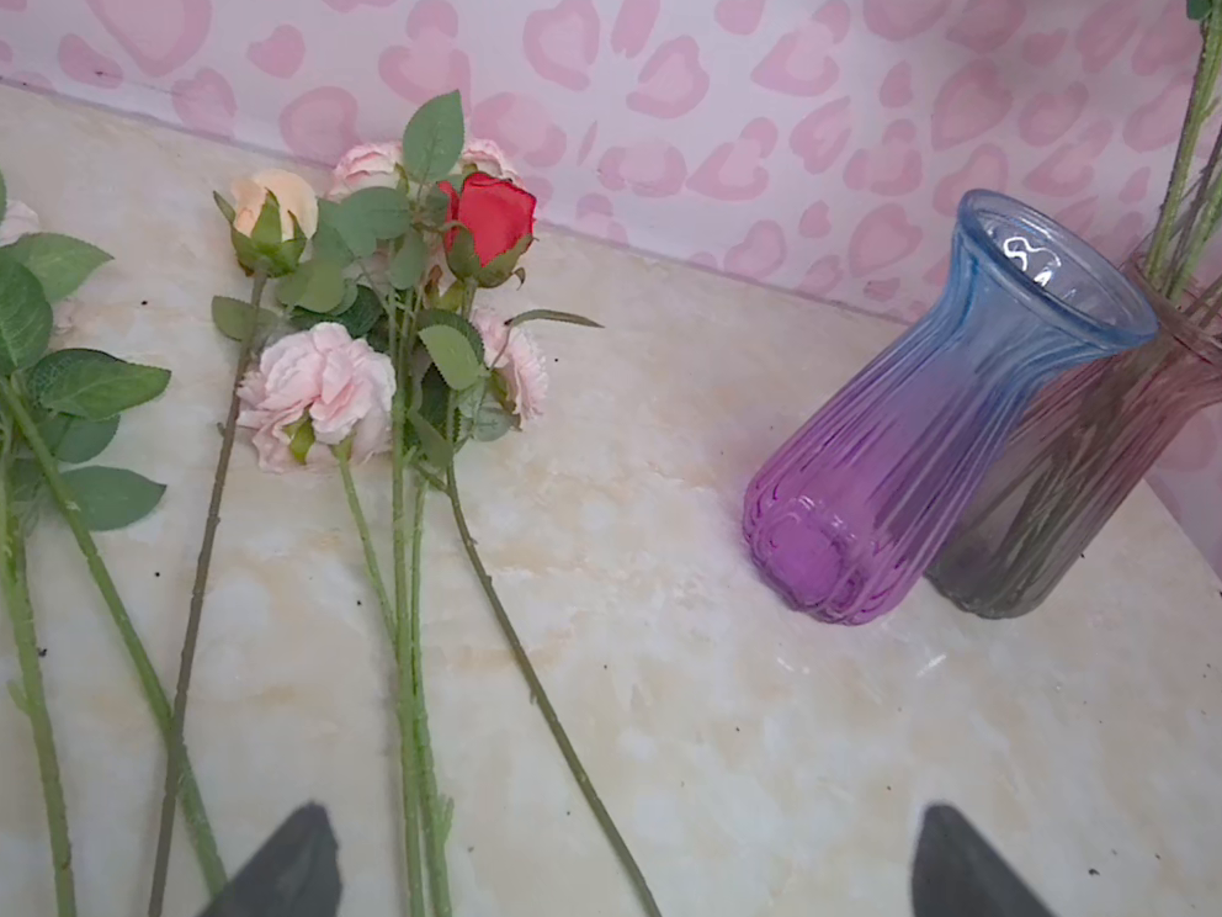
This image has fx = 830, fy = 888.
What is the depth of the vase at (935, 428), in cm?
41.1
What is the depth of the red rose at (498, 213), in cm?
45.7
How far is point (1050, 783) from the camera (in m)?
0.464
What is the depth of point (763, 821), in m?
0.376
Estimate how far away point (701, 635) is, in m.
0.436
